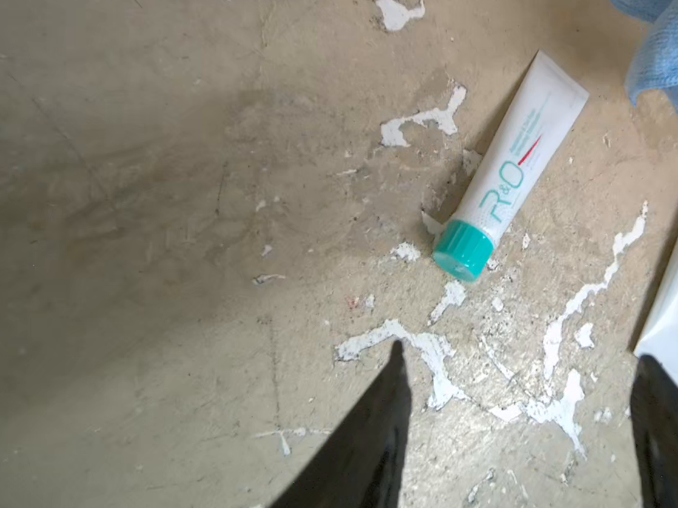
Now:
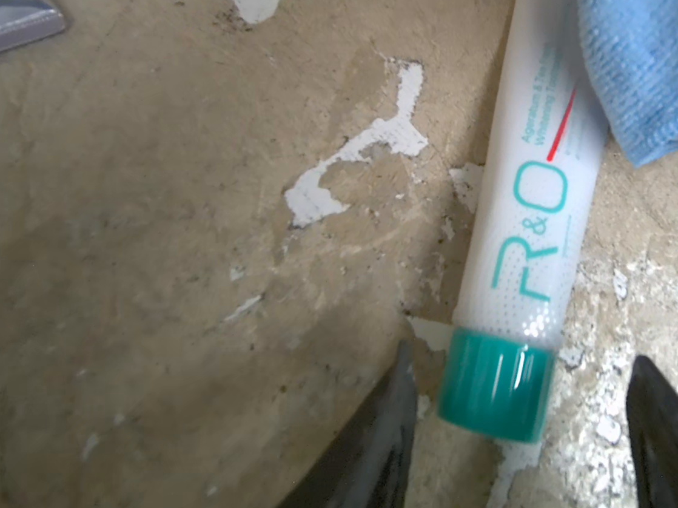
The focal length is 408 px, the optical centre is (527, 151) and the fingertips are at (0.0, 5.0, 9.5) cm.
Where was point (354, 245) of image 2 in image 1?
[407, 166]
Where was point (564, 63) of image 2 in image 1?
[539, 121]
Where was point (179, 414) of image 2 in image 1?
[304, 209]
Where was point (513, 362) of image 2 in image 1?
[478, 241]
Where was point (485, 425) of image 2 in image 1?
[453, 268]
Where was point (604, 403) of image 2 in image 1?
[500, 291]
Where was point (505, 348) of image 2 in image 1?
[476, 234]
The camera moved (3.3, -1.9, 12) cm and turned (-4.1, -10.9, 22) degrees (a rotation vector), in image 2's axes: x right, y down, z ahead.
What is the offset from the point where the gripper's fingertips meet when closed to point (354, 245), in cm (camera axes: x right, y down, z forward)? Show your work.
Match in image 1: (407, 166)
Lens distortion: small
Corrected for the turn = (407, 166) rotated by (4.1, 10.9, -22) degrees = (494, 165)
Parallax in x = 494 - 354 = 140 px
Pixels from centre = 494 - 527 = -33 px
Depth = (focal length · move right - pixels from centre · move ahead) / parallax = (408 · 3.3 - (-33) · 12) / 140 = (1346.4 - (-396)) / 140 = 1742.4 / 140 = 12.4 cm
Right of the camera ≈ -5.3 cm
Down from the camera ≈ 2.7 cm
Offset = (right, down, depth) - fingertips = (-5.3, 2.7, 12.4) - (0.0, 5.0, 9.5) = (-5.3, -2.3, 2.9) cm
Between the fingers? no
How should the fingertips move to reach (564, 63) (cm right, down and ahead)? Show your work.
Match in image 1: (539, 121)
Lens distortion: small
Corrected for the turn = (539, 121) rotated by (4.1, 10.9, -22) degrees = (598, 74)
Parallax in x = 598 - 564 = 34 px
Pixels from centre = 598 - 527 = 71 px
Depth = (focal length · move right - pixels from centre · move ahead) / parallax = (408 · 3.3 - 71 · 12) / 34 = (1346.4 - 852) / 34 = 494.4 / 34 = 14.5 cm
Right of the camera = (x - centre x) · depth / focal length = (564 - 527) · 14.5 / 408 = 1.3 cm
Down from the camera = (y - centre y) · depth / focal length = (63 - 151) · 14.5 / 408 = -3.1 cm
Offset = (right, down, depth) - fingertips = (1.3, -3.1, 14.5) - (0.0, 5.0, 9.5) = (1.3, -8.1, 5.0) cm
Between the fingers? no
